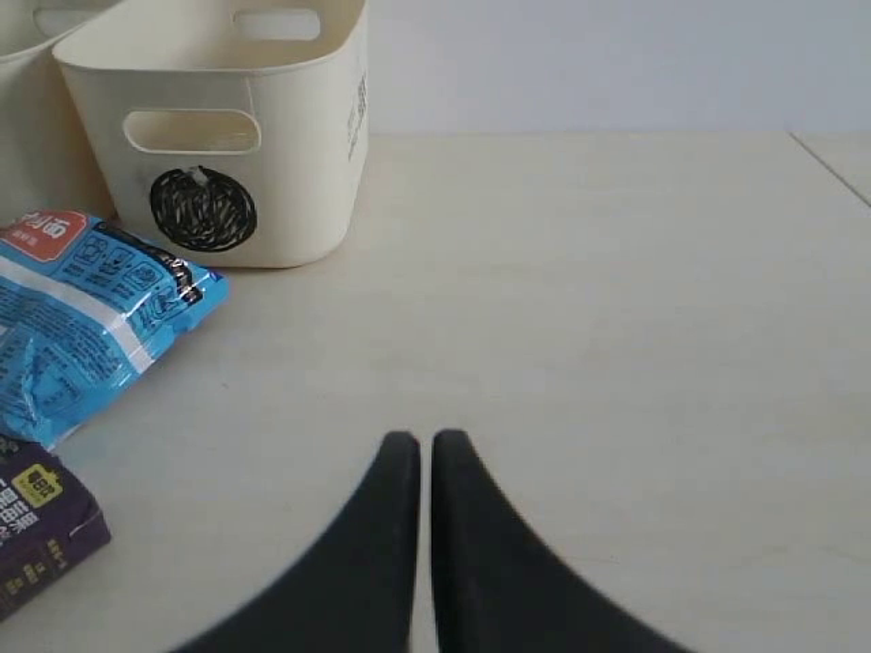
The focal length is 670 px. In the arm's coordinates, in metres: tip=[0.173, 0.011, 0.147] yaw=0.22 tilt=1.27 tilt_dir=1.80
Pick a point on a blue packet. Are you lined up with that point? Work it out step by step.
Blue packet: at (82, 319)
Spot straight below the gripper: below the image
Offset right in the image ≈ -0.183 m
Offset up in the image ≈ 0.196 m
Image right, in the arm's axes = (cos(yaw), sin(yaw)) = (cos(0.22), sin(0.22)) = (0.976, 0.218)
Image up, in the arm's axes = (-sin(yaw), cos(yaw)) = (-0.218, 0.976)
Move = offset right · image right + offset up · image up = -0.183 · (0.976, 0.218) + 0.196 · (-0.218, 0.976) = (-0.221, 0.151) m
Target = tip + move = (0.173, 0.011) + (-0.221, 0.151) = (-0.048, 0.162) m
Distance to move = √((-0.221)² + 0.151²) = 0.268 m
Lined up (within 0.02 m)? 0.268 ≥ 0.02, so no
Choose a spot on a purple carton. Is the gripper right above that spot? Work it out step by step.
Purple carton: at (41, 525)
Spot straight below the gripper: below the image
Offset right in the image ≈ -0.161 m
Offset up in the image ≈ 0.086 m
Image right, in the arm's axes = (cos(yaw), sin(yaw)) = (cos(0.22), sin(0.22)) = (0.976, 0.218)
Image up, in the arm's axes = (-sin(yaw), cos(yaw)) = (-0.218, 0.976)
Move = offset right · image right + offset up · image up = -0.161 · (0.976, 0.218) + 0.086 · (-0.218, 0.976) = (-0.176, 0.049) m
Target = tip + move = (0.173, 0.011) + (-0.176, 0.049) = (-0.003, 0.060) m
Distance to move = √((-0.176)² + 0.049²) = 0.183 m
Lined up (within 0.02 m)? 0.183 ≥ 0.02, so no
